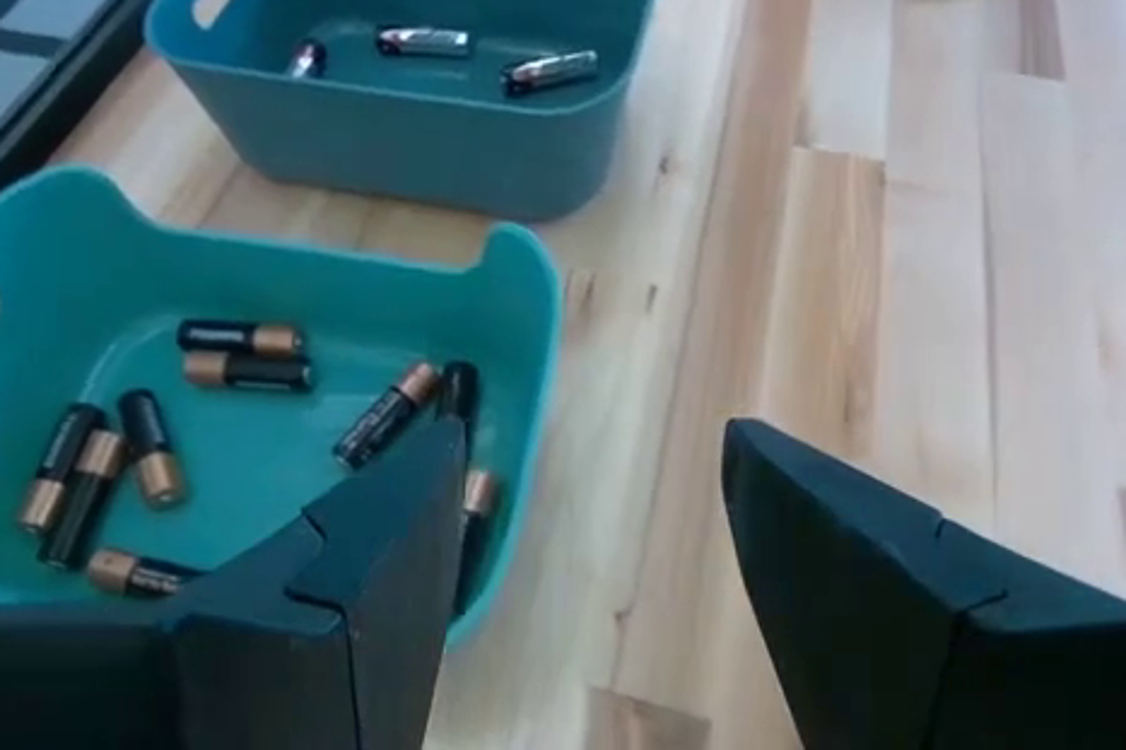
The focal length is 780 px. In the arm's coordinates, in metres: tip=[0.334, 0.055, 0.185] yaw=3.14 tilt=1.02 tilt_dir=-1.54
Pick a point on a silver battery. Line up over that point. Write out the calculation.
Silver battery: pixel (558, 71)
Going straight down, the gripper lands at: (594, 730)
Offset right in the image ≈ -0.002 m
Offset up in the image ≈ 0.296 m
Image right, in the arm's axes = (cos(yaw), sin(yaw)) = (cos(3.14), sin(3.14)) = (-1.000, 0.002)
Image up, in the arm's axes = (-sin(yaw), cos(yaw)) = (-0.002, -1.000)
Move = offset right × image right + offset up × image up = -0.002 × (-1.000, 0.002) + 0.296 × (-0.002, -1.000) = (0.001, -0.296) m
Goal = tip + move = (0.334, 0.055) + (0.001, -0.296) = (0.335, -0.241) m
Distance to move = √(0.001² + (-0.296)²) = 0.296 m
Lined up before moving (within 0.02 m)? 0.296 ≥ 0.02, so no
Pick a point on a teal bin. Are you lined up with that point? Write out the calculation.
Teal bin: pixel (408, 131)
Going straight down, the gripper lands at: (594, 730)
Offset right in the image ≈ -0.063 m
Offset up in the image ≈ 0.202 m
Image right, in the arm's axes = (cos(yaw), sin(yaw)) = (cos(3.14), sin(3.14)) = (-1.000, 0.002)
Image up, in the arm's axes = (-sin(yaw), cos(yaw)) = (-0.002, -1.000)
Move = offset right × image right + offset up × image up = -0.063 × (-1.000, 0.002) + 0.202 × (-0.002, -1.000) = (0.063, -0.202) m
Goal = tip + move = (0.334, 0.055) + (0.063, -0.202) = (0.397, -0.147) m
Distance to move = √(0.063² + (-0.202)²) = 0.212 m
Lined up (within 0.02 m)? 0.212 ≥ 0.02, so no
